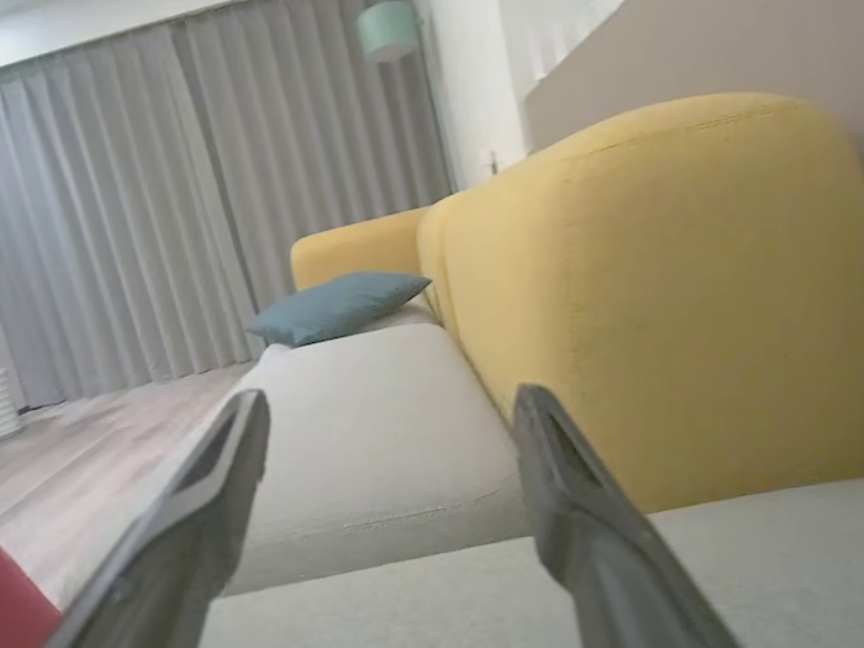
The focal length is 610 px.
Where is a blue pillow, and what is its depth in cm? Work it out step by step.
Position in the image: (341, 305)
Opposite edges: (260, 336), (422, 277)
Apparent span = √((422 − 260)² + (336 − 277)²) = 172 px
Physical span ≈ 52.4 cm
Distance = focal length × physical span ÷ apparent span = 610 × 52.4 ÷ 172 = 185.8 cm
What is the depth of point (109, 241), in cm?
375.2
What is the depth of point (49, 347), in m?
3.880
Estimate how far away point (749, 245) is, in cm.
50.6
